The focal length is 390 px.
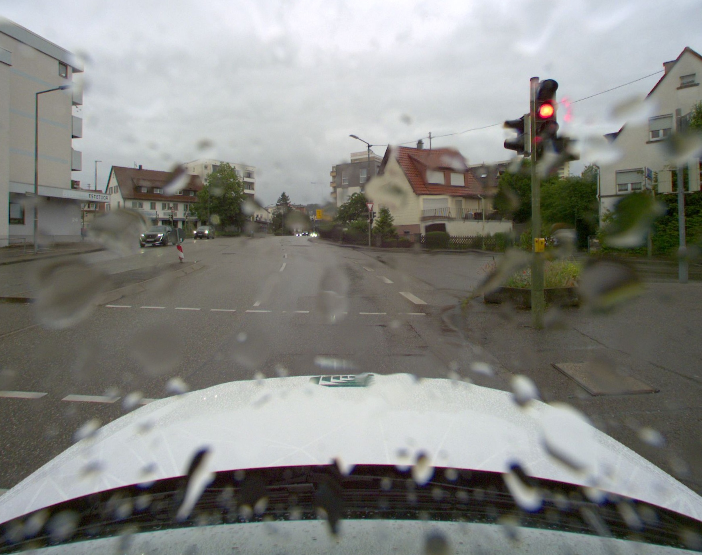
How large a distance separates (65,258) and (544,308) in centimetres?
2077

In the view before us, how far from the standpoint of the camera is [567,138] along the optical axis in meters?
5.26

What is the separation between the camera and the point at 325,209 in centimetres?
6156

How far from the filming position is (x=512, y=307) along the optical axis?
7058 millimetres

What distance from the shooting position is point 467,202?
3518cm

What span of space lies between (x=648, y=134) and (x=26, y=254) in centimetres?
3481

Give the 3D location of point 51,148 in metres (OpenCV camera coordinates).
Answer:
(-22.96, -9.65, 27.84)

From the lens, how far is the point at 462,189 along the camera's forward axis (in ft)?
114

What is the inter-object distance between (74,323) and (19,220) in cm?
2810

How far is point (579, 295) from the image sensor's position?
6937 mm

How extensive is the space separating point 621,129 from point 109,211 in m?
77.9

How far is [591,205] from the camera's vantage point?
27289mm

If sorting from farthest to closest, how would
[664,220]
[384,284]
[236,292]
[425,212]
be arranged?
[425,212]
[664,220]
[384,284]
[236,292]

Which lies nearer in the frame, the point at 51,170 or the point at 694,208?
the point at 694,208

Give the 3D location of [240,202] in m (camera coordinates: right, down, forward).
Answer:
(-21.02, -14.13, 71.60)

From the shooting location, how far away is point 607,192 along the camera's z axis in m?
23.6

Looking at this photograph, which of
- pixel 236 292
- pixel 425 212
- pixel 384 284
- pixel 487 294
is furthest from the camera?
pixel 425 212

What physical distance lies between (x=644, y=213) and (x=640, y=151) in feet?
15.8

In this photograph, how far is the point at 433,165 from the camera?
3312 centimetres

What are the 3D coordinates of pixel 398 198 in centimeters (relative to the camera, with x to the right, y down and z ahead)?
(423, -714, 3502)

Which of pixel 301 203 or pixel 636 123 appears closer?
pixel 636 123

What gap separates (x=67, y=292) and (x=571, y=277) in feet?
32.8
